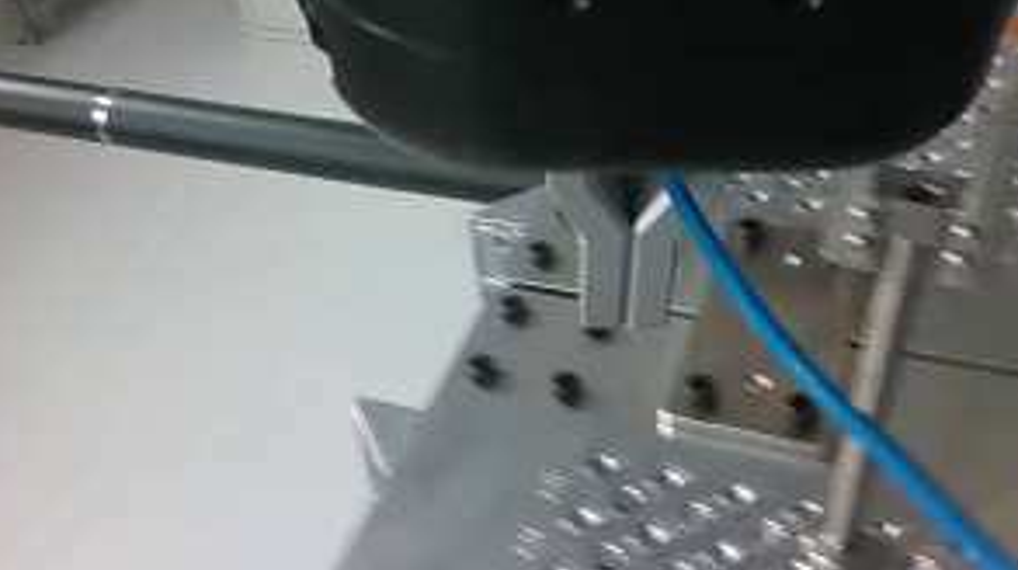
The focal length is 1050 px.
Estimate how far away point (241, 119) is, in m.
0.526
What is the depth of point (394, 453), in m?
0.328
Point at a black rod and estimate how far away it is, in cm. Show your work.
Location: (196, 130)
Edge pixels: (159, 152), (167, 97)
Apparent size = √((167 − 159)² + (152 − 97)²) = 56 px
Actual size ≈ 2.8 cm
Depth = focal length × actual size / apparent size = 1050 × 2.8 / 56 = 52.5 cm
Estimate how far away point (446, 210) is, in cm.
152.8
